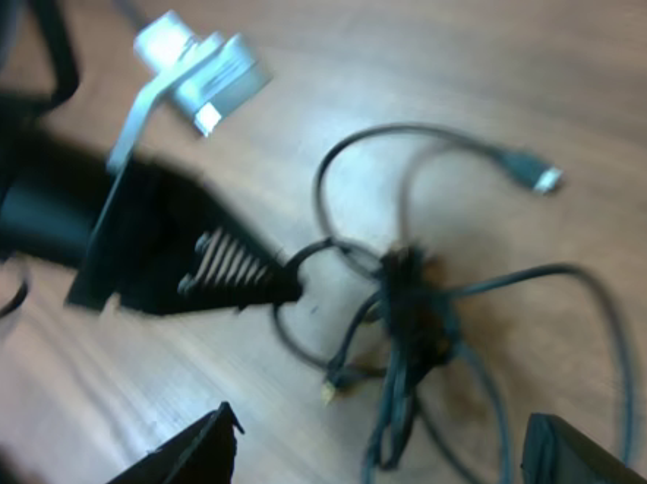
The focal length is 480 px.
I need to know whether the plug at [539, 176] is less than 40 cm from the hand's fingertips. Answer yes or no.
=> Yes.
